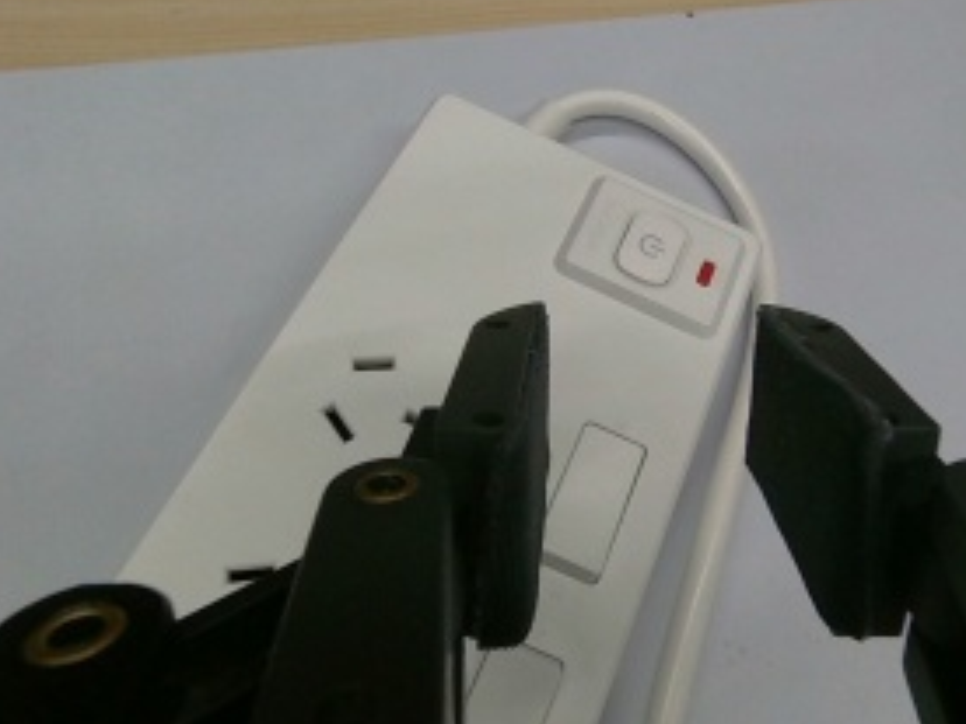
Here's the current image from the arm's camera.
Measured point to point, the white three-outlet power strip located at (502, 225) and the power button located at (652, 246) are 3.4 centimetres apart.
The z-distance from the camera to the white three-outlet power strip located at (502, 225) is 16.8 centimetres.
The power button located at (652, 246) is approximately 1.3 centimetres in width.
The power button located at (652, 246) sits 17.1 centimetres from the camera.
